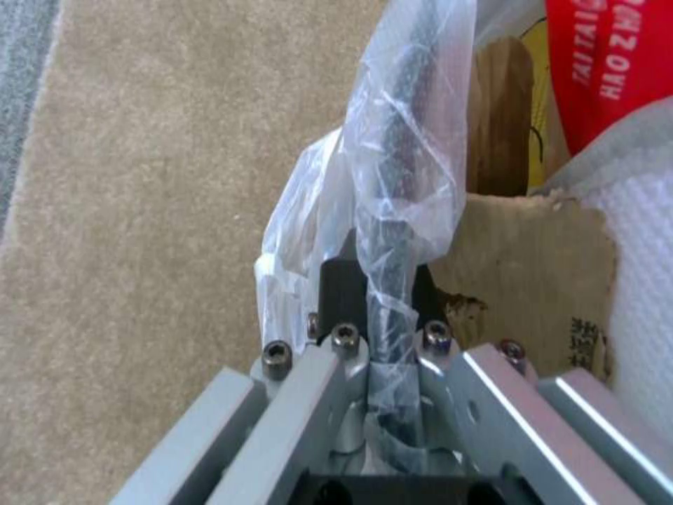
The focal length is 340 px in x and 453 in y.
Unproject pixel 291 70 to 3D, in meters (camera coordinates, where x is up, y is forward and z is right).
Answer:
(0.187, 0.467, -0.061)

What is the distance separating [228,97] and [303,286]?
0.34m

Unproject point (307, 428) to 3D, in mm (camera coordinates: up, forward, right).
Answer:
(-28, 72, -6)

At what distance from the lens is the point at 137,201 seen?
0.37 meters

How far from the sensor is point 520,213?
154 millimetres

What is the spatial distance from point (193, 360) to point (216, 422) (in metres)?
0.29

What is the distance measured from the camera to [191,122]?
41.3cm

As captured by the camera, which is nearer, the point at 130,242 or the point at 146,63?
the point at 130,242

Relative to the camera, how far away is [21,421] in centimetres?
29.2

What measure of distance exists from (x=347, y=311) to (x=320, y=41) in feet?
1.50

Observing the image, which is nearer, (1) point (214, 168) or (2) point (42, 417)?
(2) point (42, 417)

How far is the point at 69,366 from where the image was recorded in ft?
1.02

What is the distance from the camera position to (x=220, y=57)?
45.3cm

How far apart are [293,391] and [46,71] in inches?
19.56

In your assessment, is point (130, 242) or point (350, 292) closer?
point (350, 292)

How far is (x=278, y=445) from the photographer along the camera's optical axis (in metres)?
0.07

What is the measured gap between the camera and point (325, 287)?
0.12 meters
